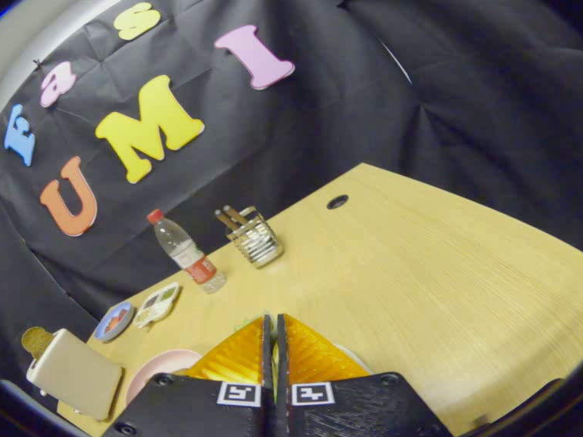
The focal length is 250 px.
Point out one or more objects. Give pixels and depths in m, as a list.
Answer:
- wooden table (438, 265): 0.264 m

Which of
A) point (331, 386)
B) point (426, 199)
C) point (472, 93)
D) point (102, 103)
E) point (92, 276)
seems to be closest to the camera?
point (331, 386)

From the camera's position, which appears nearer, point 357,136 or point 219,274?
point 219,274

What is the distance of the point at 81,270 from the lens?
2.487 feet

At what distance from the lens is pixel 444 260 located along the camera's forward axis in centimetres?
26.5

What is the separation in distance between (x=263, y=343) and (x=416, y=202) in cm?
39.1

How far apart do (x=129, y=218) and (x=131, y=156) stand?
26.4 centimetres

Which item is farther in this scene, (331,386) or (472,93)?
(472,93)

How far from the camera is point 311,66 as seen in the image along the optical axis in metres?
0.700

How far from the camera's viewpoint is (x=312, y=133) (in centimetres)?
79.8

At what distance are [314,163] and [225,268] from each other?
50.1 centimetres

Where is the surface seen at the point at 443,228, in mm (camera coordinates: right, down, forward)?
(222, 19, 311)

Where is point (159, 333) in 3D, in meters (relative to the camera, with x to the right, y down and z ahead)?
(-0.297, 0.309, 0.447)

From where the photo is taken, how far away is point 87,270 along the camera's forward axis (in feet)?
2.520

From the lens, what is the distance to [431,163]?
32.93 inches

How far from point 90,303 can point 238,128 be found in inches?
44.10

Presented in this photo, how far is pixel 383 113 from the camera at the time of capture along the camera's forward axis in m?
0.764

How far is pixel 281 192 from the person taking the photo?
2.793 feet
